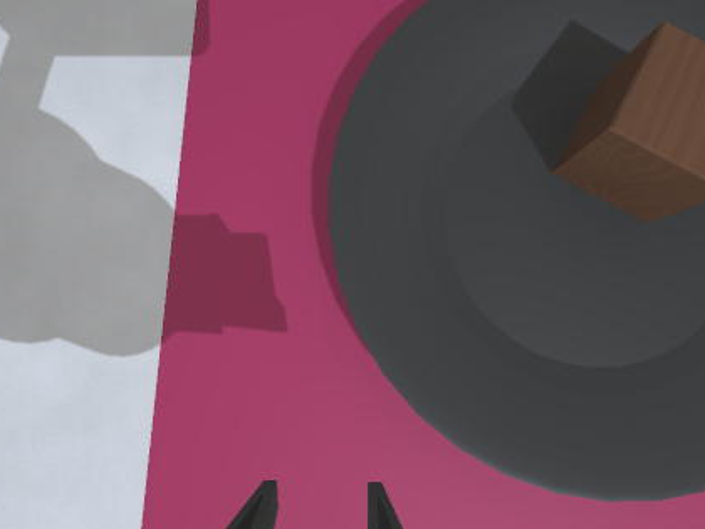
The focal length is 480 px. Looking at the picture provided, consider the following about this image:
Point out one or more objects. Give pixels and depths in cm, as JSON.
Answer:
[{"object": "plate", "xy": [546, 267], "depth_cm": 18.7}, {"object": "cube", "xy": [667, 126], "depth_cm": 15.2}]

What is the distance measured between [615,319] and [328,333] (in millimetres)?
111

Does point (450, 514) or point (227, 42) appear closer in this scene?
point (450, 514)

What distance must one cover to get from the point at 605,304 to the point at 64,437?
0.212m

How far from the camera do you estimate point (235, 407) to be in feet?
0.593

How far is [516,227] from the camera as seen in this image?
0.622 ft

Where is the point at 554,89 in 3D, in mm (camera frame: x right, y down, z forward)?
(83, -71, 199)

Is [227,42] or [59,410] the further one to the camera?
[227,42]

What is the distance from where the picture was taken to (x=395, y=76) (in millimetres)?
185

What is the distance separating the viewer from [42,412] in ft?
0.589

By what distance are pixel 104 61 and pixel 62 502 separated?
173mm

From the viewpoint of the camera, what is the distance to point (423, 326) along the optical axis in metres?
0.175

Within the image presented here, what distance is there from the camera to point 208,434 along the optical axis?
179mm

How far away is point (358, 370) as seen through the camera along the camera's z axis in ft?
0.603

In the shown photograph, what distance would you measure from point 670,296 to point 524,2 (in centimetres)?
12.9

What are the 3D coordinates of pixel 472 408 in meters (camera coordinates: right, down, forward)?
(0.043, 0.051, 0.168)

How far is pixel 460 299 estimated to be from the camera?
0.183 meters
